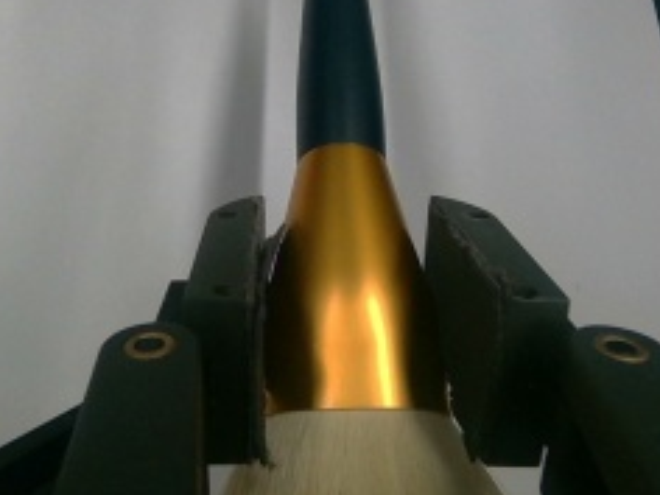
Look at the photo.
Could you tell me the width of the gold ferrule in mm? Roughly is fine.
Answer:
21 mm
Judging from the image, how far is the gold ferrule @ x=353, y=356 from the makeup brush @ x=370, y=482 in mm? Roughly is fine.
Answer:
15 mm
